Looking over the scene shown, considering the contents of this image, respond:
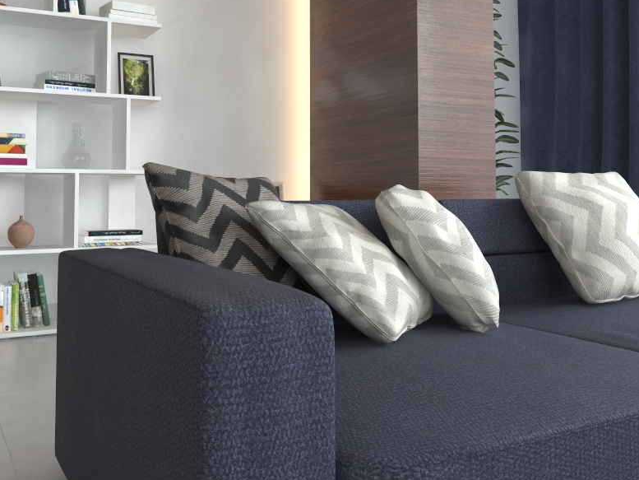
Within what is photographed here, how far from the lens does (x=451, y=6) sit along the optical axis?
3261mm

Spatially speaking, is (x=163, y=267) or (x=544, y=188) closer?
(x=163, y=267)

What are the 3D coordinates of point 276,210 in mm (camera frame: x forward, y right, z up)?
(1533, -90, 63)

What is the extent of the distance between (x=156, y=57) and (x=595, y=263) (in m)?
2.63

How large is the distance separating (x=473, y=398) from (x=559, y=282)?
1.26 m

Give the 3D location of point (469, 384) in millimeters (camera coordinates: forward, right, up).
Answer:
(1186, 239, -227)

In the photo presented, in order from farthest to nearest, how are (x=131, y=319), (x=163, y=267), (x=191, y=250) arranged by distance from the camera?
(x=191, y=250), (x=163, y=267), (x=131, y=319)

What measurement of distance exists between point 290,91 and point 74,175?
4.53 ft

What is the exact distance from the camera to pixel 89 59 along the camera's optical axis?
363 cm

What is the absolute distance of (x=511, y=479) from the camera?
1001mm

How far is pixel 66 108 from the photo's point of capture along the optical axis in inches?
142

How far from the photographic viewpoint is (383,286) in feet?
5.00

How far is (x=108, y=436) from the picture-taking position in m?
1.26

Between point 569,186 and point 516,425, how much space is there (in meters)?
1.29

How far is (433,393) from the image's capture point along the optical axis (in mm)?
1142

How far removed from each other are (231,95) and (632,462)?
10.7 ft

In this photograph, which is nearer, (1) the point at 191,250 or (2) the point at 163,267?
(2) the point at 163,267

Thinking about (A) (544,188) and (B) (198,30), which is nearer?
(A) (544,188)

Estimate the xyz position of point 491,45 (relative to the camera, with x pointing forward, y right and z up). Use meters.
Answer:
(3.39, 0.83, 0.93)

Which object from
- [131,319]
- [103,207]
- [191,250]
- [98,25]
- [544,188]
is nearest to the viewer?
[131,319]

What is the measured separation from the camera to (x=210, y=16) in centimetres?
392

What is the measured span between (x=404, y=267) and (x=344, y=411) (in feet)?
2.11

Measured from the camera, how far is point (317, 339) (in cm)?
91
